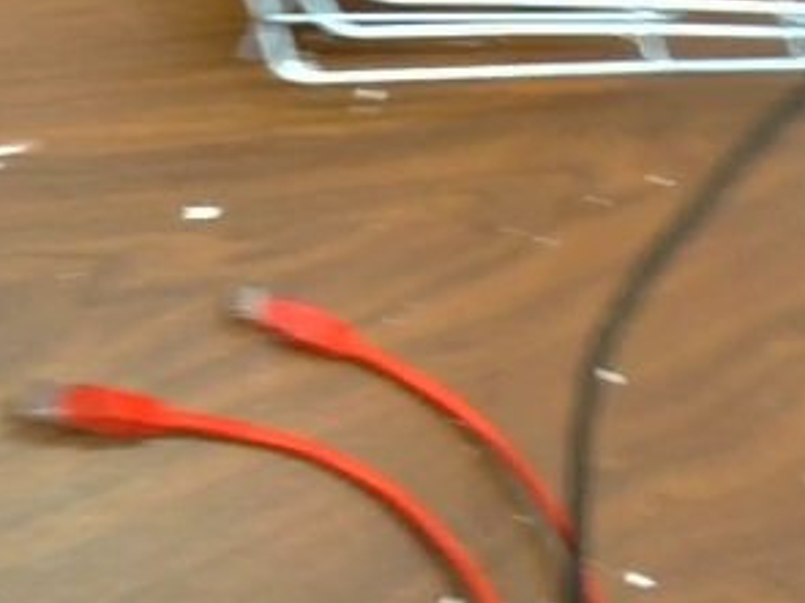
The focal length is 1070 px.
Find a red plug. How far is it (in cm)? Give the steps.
Location: (304, 326)
Endpoints: (232, 301), (361, 344)
Size in the image = sqrt((361 - 232)^2 + (344 - 301)^2) = 136 px
Actual size ≈ 4.8 cm
Depth = focal length * actual size / size in the image = 1070 * 4.8 / 136 = 37.8 cm
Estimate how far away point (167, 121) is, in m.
0.366
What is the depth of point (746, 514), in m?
0.454
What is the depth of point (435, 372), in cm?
39.4
